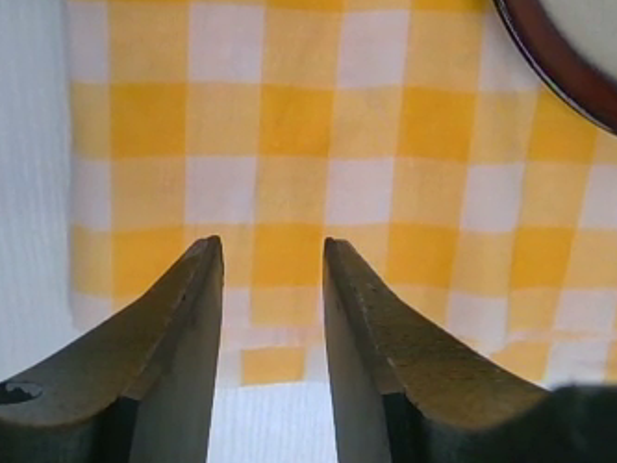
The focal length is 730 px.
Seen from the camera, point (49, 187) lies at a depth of 24.8 centimeters.
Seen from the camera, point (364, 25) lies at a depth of 23.2 centimeters.
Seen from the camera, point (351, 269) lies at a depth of 12.3 centimeters.
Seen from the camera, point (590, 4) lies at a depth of 23.3 centimeters.
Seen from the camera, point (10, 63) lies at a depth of 22.7 centimeters.
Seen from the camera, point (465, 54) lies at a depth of 24.0 centimeters.
